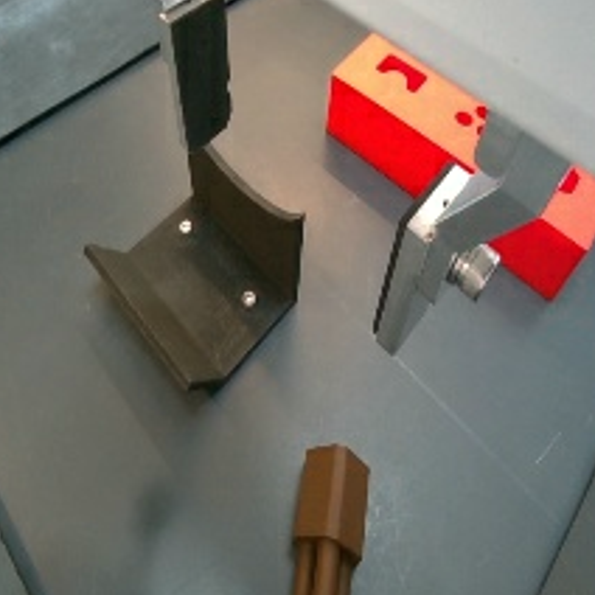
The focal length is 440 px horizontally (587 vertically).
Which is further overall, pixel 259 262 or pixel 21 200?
pixel 21 200

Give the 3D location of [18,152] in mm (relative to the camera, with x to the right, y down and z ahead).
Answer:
(-265, -103, 396)

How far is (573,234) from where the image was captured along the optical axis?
327mm

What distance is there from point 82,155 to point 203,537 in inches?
11.38

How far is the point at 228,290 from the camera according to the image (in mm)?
336

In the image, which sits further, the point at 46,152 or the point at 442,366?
the point at 46,152

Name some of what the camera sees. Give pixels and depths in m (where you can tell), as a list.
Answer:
- board (453, 152)
- fixture (200, 282): 0.338 m

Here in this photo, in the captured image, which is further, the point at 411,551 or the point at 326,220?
the point at 326,220

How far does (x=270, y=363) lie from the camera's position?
0.320 meters

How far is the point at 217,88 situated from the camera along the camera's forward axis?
16.6cm

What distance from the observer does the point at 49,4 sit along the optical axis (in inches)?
16.29

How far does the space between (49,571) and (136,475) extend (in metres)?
0.062

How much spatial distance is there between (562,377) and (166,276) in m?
0.302

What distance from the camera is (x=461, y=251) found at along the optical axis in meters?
0.105

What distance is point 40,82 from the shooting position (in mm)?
409

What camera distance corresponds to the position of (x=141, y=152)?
16.00 inches

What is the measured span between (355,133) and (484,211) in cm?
33.1

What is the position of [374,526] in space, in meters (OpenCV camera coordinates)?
(0.048, 0.107, 0.276)
